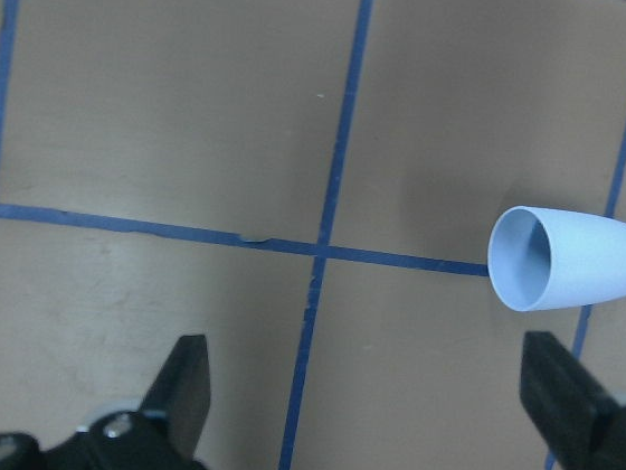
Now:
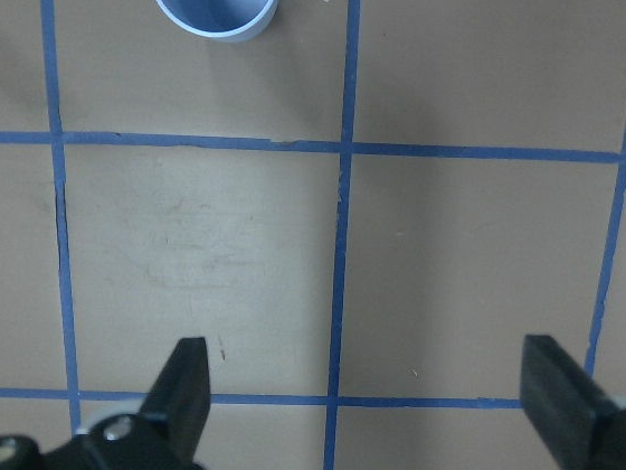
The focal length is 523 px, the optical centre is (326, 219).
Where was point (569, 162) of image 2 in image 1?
hidden
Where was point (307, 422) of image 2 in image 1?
out of view
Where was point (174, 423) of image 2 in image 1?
on the gripper
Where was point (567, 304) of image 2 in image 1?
hidden
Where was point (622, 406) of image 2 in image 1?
on the gripper
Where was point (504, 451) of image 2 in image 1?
out of view
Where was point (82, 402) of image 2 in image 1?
hidden
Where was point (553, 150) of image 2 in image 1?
hidden
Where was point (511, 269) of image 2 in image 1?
hidden
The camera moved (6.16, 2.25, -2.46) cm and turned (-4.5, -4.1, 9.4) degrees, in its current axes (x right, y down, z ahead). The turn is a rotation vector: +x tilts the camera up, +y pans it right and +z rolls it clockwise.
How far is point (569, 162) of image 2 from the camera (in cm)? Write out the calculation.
Match in image 1: hidden, so can't triangulate
Depth ≈ 44.5 cm
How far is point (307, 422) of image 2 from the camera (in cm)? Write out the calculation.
Match in image 1: out of view, so can't triangulate
Depth ≈ 49.5 cm
